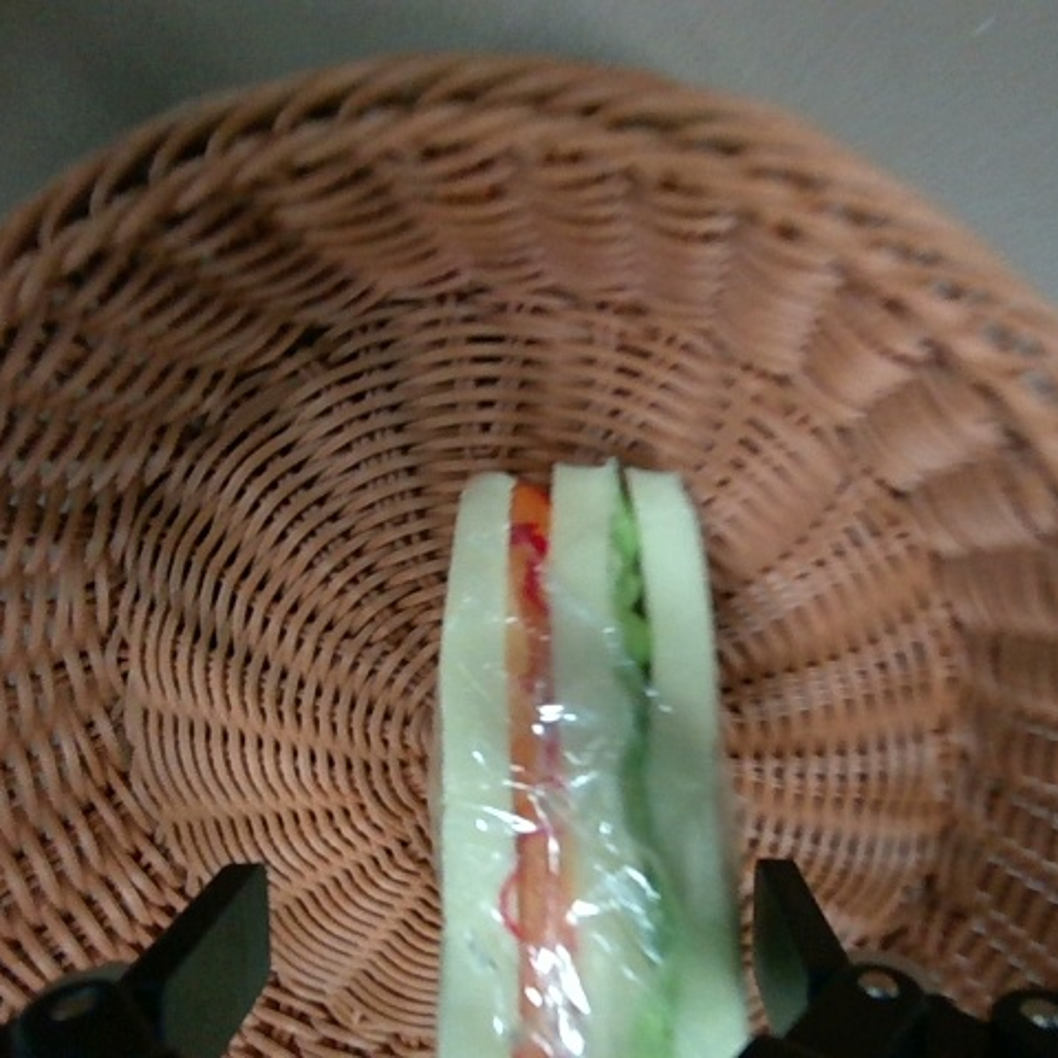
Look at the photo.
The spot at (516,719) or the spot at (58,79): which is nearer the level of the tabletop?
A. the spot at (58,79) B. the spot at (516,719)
A. the spot at (58,79)
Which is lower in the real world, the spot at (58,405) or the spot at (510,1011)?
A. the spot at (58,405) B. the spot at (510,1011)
A. the spot at (58,405)
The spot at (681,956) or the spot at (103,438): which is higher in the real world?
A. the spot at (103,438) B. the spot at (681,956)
B. the spot at (681,956)
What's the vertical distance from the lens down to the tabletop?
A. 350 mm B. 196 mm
B. 196 mm
